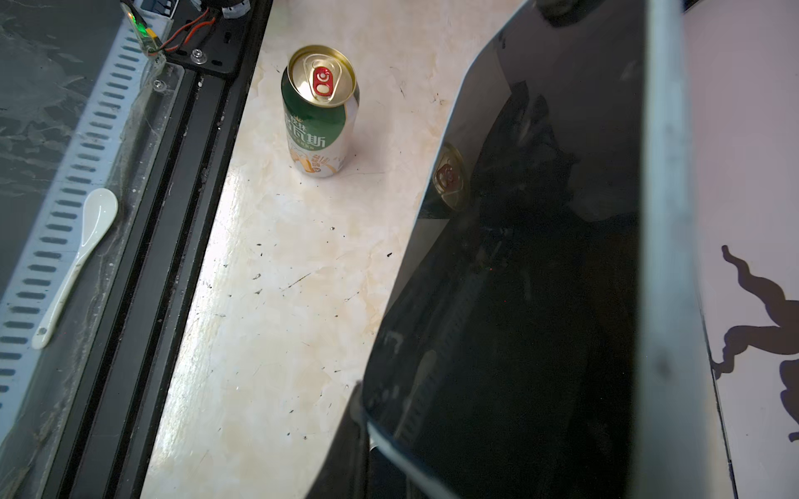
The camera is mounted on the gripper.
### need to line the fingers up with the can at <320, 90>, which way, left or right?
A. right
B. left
B

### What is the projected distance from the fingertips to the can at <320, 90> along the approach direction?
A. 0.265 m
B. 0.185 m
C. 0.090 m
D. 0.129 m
B

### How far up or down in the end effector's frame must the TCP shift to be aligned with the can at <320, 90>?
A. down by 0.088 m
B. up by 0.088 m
B

